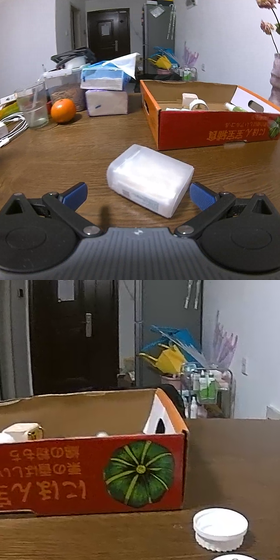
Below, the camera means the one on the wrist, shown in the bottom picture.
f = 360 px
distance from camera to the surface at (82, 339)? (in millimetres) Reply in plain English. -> In camera coordinates, the surface at (82, 339) has a depth of 4676 millimetres.
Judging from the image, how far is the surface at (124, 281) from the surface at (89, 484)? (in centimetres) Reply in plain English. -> Taking depth into account, the surface at (124, 281) and the surface at (89, 484) are 462.4 centimetres apart.
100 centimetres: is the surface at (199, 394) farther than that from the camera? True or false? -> true
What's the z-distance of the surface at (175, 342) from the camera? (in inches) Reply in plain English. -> The surface at (175, 342) sits 101.4 inches from the camera.
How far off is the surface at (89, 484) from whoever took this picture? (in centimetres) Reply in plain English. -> From the lens, the surface at (89, 484) is about 29.9 centimetres away.
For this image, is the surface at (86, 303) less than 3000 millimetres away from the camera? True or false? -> false
